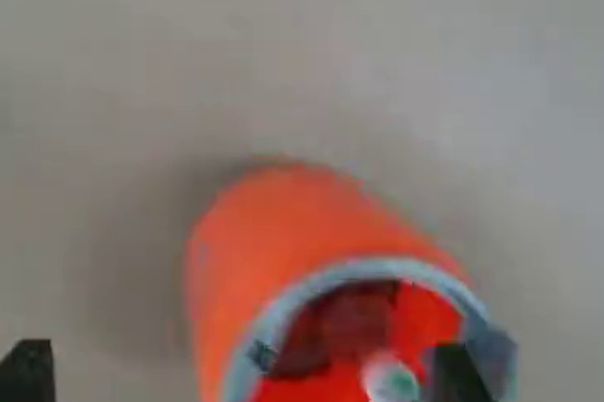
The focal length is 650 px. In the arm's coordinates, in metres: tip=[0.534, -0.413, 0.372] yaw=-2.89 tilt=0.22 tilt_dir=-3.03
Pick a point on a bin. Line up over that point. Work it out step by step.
Bin: at (296, 282)
Spot straight below the gripper: (177, 135)
Error right in the picture ≈ 0.051 m
Error up in the picture ≈ -0.051 m
Picture right, in the arm's axes = (cos(yaw), sin(yaw)) = (cos(-2.89), sin(-2.89)) = (-0.969, -0.249)
Picture up, in the arm's axes = (-sin(yaw), cos(yaw)) = (0.249, -0.969)
Move = error right × picture right + error up × picture up = 0.051 × (-0.969, -0.249) + (-0.051) × (0.249, -0.969) = (-0.062, 0.037) m
Goal = tip + move = (0.534, -0.413) + (-0.062, 0.037) = (0.472, -0.376) m
Distance to move = √((-0.062)² + 0.037²) = 0.072 m
Lined up before moving (within 0.02 m)? 0.072 ≥ 0.02, so no
